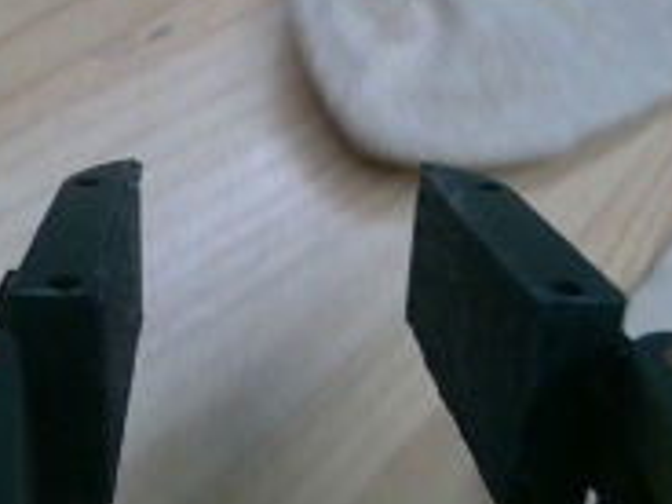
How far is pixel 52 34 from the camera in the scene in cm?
16.4

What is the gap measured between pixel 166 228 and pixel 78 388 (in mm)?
76

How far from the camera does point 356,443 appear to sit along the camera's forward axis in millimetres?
135

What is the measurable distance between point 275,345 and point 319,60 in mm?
67

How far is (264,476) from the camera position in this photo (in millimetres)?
130

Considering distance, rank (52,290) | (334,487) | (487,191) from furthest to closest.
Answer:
(334,487)
(487,191)
(52,290)

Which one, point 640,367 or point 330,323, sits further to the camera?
point 330,323

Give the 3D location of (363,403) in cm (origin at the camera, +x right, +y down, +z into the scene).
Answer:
(0.4, 2.5, 13.8)

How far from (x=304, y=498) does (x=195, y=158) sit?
0.218 ft

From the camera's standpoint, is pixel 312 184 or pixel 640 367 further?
pixel 312 184

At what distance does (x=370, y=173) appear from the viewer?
0.527 ft

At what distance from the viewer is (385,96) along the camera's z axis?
0.559 ft

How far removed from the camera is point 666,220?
16.7 centimetres

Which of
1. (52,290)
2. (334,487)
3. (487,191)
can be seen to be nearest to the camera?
(52,290)

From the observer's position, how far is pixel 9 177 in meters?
0.15

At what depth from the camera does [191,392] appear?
0.13 m

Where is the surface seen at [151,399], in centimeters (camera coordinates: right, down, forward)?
(-3.1, 2.5, 13.2)

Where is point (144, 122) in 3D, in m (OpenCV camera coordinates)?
(-0.039, -0.026, 0.157)

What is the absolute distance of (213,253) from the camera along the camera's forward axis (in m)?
0.15

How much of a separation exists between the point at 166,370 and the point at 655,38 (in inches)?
5.29

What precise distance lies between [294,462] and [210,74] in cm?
8.2

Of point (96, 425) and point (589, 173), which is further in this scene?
point (589, 173)
